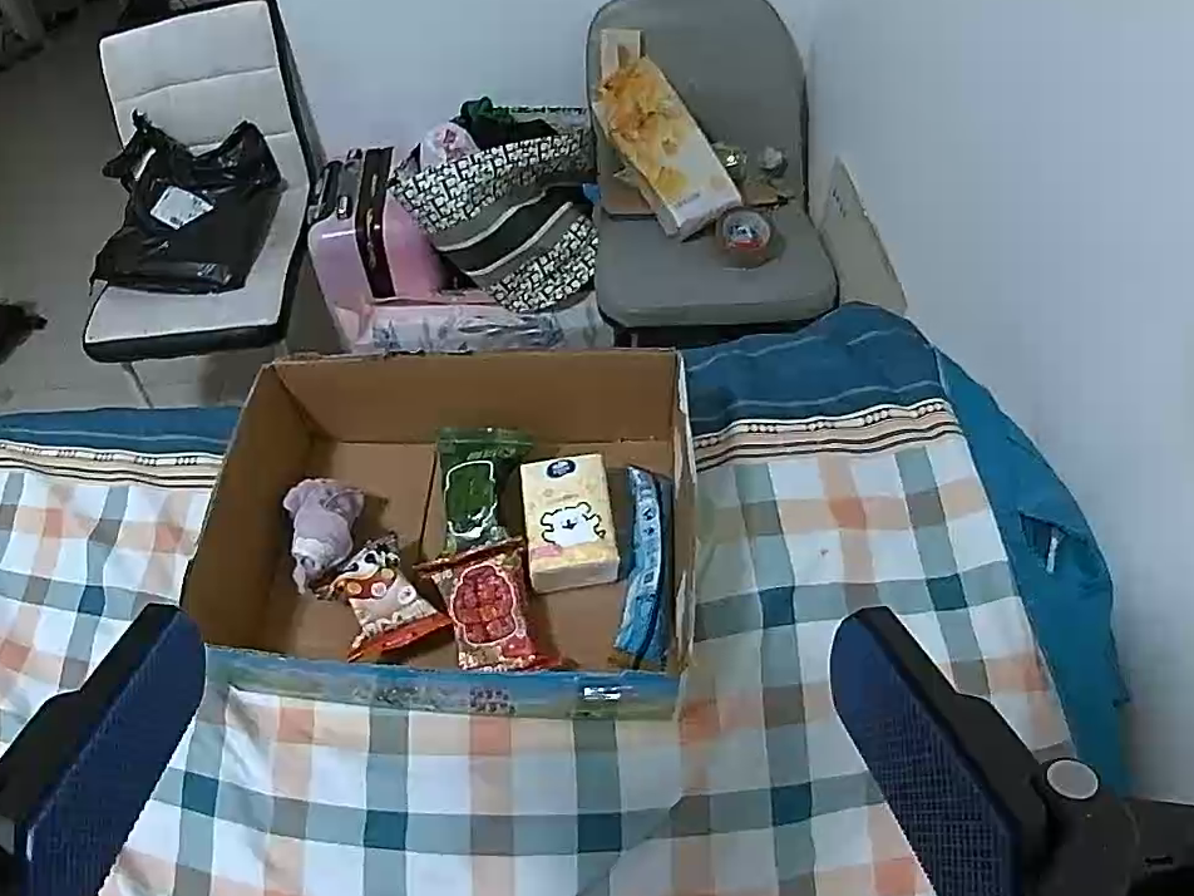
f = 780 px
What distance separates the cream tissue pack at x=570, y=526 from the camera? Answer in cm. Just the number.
54.1
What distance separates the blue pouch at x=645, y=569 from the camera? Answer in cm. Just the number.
53.8
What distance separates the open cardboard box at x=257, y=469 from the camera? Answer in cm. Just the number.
57.9
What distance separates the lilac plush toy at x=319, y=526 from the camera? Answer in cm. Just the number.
56.5
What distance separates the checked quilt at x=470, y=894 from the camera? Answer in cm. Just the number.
41.7
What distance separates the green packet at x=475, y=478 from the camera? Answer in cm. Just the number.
58.7
